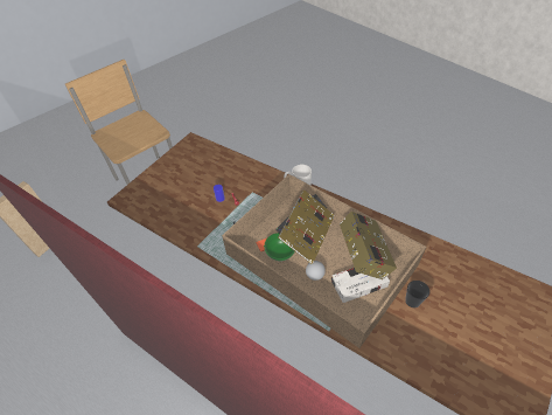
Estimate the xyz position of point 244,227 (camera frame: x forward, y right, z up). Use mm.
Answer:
(1511, -123, -78)

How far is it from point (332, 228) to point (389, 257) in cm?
32.0

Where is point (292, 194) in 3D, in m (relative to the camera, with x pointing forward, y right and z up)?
(1.682, 0.070, 0.054)

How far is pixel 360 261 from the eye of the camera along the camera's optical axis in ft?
4.138

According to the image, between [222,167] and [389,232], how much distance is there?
830 millimetres

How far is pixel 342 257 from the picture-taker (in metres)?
1.473

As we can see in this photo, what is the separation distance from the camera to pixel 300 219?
1413 millimetres

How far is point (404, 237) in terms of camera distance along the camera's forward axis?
4.547ft

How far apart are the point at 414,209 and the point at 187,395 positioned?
1900mm

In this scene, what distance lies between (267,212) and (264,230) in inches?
3.30

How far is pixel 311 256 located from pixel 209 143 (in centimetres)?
89.0

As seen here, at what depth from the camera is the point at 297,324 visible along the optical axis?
223.4 cm

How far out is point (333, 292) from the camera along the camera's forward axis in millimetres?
1377

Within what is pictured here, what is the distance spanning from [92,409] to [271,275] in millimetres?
1397

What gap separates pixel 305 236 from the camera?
4.581 feet

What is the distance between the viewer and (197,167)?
6.051 ft

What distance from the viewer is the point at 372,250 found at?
1.270 m

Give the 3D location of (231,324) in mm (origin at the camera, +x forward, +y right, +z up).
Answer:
(2250, -261, -687)
